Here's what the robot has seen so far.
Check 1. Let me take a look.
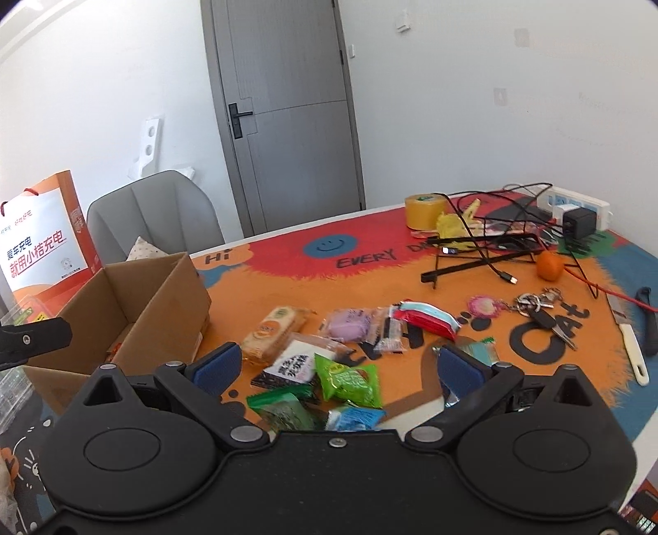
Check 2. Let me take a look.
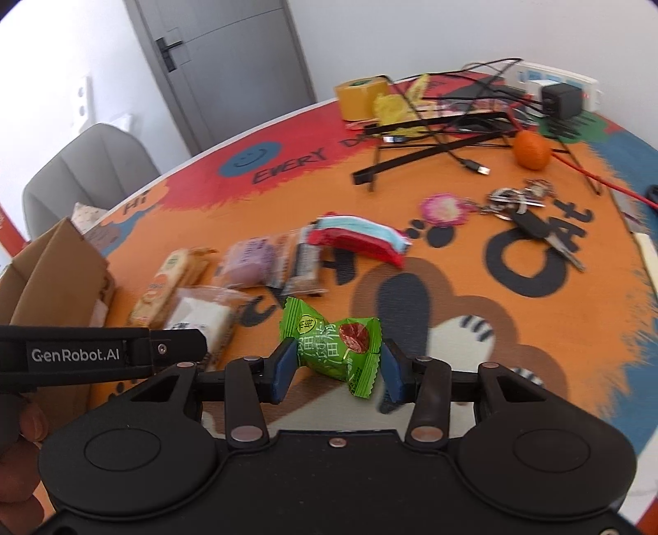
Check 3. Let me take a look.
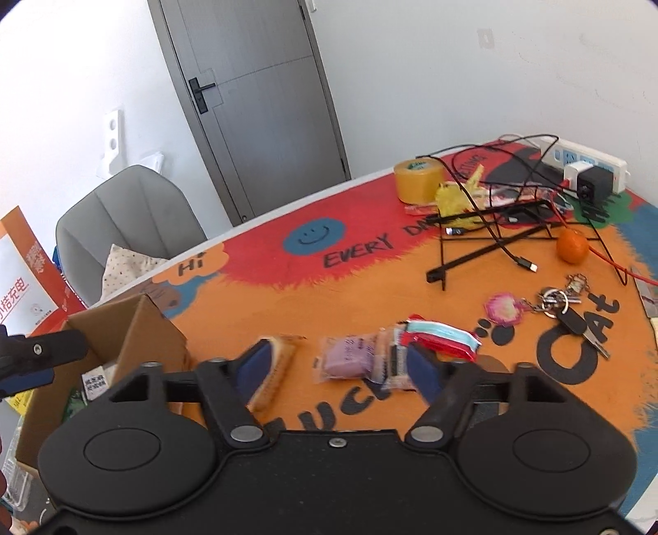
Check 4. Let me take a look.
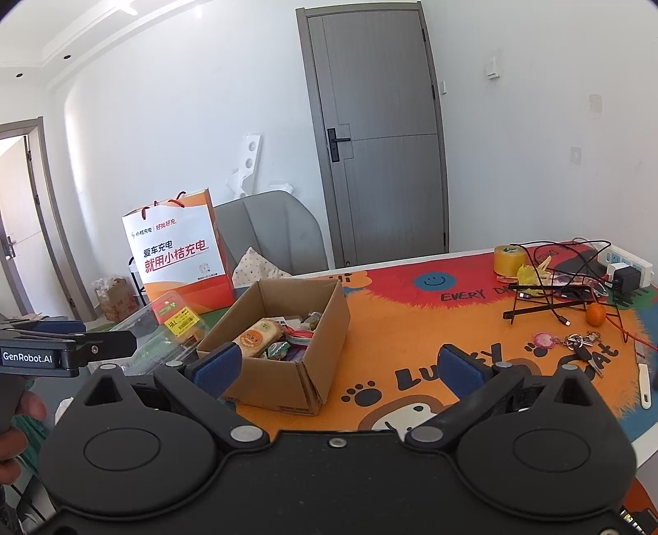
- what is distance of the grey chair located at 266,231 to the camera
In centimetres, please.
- 116.6 centimetres
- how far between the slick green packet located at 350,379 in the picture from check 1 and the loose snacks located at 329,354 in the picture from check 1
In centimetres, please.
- 4.3 centimetres
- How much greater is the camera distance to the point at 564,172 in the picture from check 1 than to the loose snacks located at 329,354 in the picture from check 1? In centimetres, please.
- 28.4 centimetres
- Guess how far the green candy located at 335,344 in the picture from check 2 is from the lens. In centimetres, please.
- 13.2 centimetres
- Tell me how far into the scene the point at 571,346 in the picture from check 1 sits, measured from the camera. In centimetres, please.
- 24.5 centimetres
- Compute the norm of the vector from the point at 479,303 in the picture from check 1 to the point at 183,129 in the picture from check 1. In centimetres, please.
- 192.4 centimetres
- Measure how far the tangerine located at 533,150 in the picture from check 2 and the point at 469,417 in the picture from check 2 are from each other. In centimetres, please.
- 24.9 centimetres
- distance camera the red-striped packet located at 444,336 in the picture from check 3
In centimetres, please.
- 24.4 centimetres
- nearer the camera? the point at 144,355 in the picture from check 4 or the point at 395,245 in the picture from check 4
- The point at 144,355 in the picture from check 4
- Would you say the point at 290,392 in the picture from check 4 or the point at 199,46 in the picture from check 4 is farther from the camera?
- The point at 199,46 in the picture from check 4
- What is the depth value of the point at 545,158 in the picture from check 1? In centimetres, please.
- 60.5 centimetres
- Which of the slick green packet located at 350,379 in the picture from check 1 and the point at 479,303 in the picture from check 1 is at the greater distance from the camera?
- The point at 479,303 in the picture from check 1
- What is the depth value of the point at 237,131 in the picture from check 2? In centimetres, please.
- 172.1 centimetres
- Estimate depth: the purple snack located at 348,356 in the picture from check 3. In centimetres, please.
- 25.0 centimetres
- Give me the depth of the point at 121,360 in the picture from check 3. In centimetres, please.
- 19.8 centimetres
